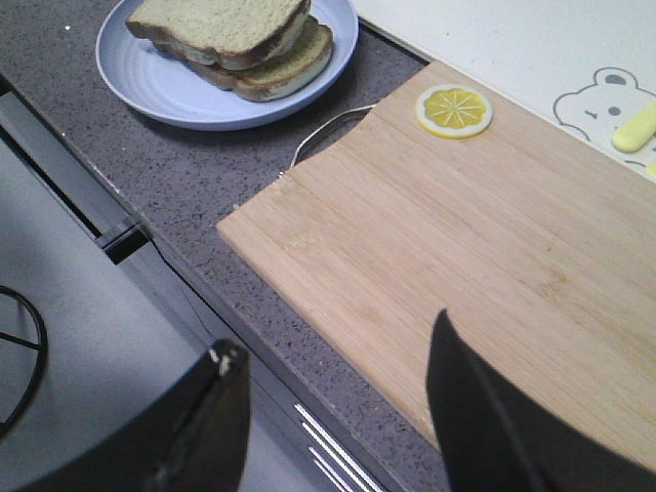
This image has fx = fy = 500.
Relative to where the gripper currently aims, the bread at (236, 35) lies 3.0 inches to the left and 3.0 inches up.
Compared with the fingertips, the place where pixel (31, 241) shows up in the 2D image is higher.
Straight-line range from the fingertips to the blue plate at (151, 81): 15.7 inches.
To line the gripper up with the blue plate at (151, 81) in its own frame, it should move 6.2 inches to the left and 1.6 inches up.
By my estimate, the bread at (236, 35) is 15.7 inches from the camera.
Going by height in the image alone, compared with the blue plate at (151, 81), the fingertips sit lower.
